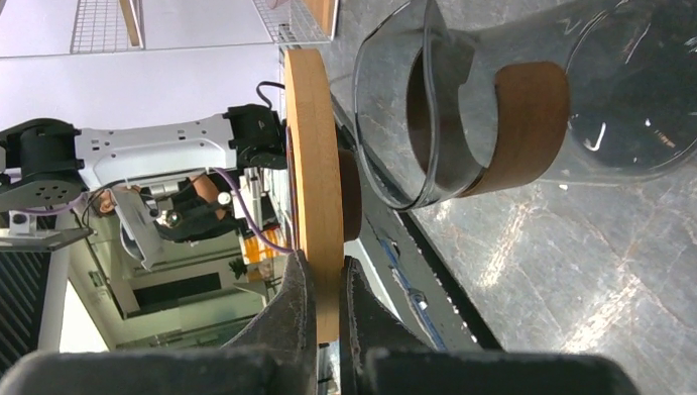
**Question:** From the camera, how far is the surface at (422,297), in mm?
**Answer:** 464

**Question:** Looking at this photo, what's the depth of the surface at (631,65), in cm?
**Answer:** 21.1

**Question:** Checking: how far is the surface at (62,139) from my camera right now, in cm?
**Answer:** 50.8

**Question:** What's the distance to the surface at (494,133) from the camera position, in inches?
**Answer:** 6.0

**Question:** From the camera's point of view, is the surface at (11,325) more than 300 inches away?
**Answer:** no

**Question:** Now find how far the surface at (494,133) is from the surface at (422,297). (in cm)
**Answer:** 33.9

